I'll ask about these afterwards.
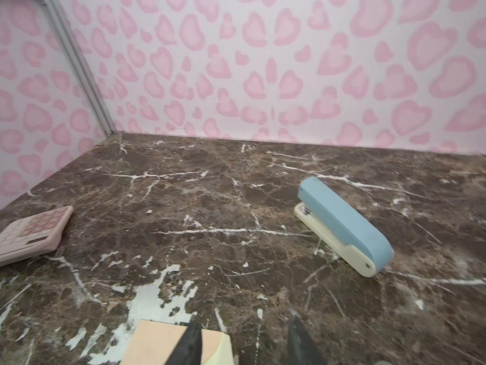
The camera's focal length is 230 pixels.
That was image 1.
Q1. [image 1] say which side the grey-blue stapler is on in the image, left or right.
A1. right

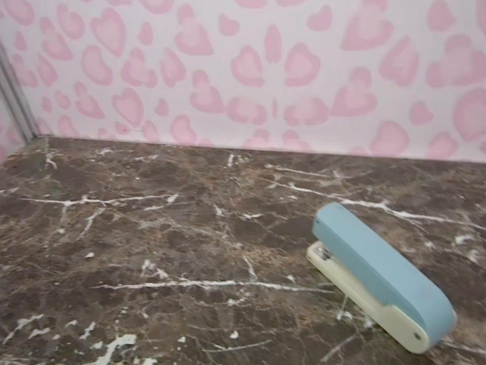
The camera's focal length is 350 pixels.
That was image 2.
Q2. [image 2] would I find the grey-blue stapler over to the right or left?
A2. right

